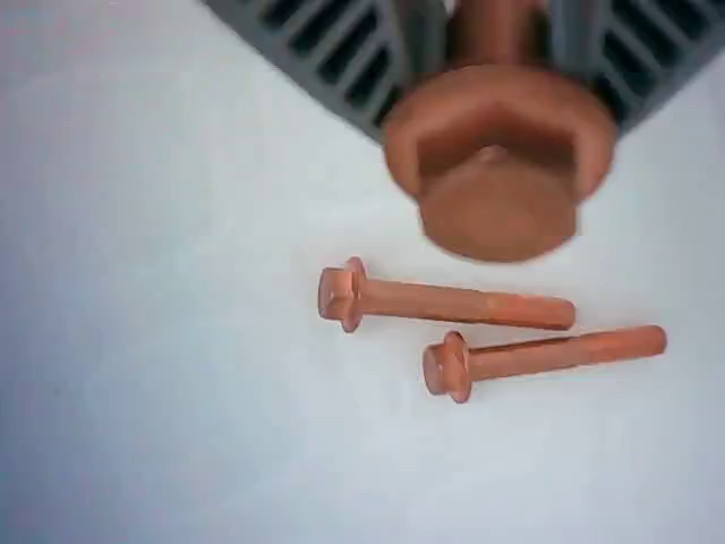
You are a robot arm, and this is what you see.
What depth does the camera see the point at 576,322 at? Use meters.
about 0.273 m

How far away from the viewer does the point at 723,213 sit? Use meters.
about 0.271 m

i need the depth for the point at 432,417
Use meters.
about 0.277 m

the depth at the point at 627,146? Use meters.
about 0.286 m

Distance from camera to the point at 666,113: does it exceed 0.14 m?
yes

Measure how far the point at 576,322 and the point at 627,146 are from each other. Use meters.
about 0.102 m

